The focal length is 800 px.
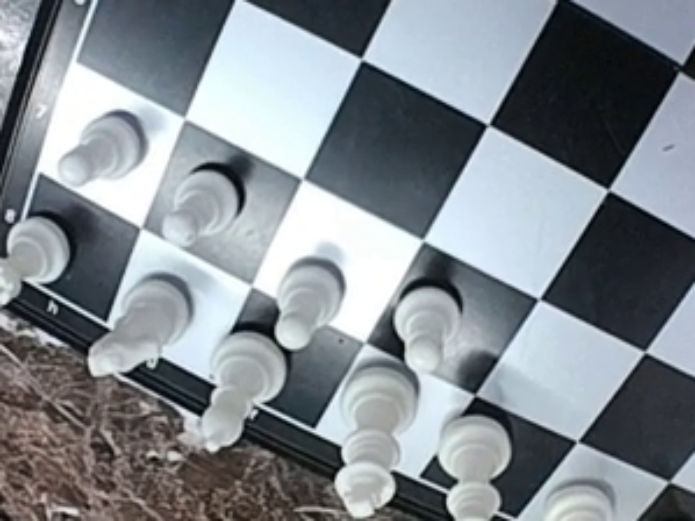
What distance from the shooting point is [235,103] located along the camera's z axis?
0.180 meters

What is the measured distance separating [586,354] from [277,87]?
0.099 metres

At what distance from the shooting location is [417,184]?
18.1 cm

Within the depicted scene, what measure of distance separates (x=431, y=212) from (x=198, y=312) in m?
0.066

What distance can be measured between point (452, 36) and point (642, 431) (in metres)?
0.114

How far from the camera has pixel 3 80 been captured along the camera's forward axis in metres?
0.204

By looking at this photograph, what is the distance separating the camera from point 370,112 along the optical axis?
176 millimetres

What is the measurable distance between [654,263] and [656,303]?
0.42 inches

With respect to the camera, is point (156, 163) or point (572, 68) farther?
point (156, 163)

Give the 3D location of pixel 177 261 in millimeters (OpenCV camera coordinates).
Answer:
(-43, 1, 198)

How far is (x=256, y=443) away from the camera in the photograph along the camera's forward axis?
0.219 m

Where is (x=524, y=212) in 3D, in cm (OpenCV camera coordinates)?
(4.0, -1.1, 17.9)

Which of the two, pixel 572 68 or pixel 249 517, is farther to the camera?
pixel 249 517

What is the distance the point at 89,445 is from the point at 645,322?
17.8cm

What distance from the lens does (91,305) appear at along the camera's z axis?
20.8 centimetres

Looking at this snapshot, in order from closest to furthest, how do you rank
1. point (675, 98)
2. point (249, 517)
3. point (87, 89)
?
point (675, 98) → point (87, 89) → point (249, 517)

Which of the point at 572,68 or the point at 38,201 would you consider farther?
the point at 38,201

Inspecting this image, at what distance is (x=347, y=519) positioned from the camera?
247 mm

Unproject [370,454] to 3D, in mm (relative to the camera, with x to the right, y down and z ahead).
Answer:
(5, 44, 176)

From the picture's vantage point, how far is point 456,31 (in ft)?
0.542

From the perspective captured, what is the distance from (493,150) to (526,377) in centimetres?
6.0

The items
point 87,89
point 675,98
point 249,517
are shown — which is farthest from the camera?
point 249,517

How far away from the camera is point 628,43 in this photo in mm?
160
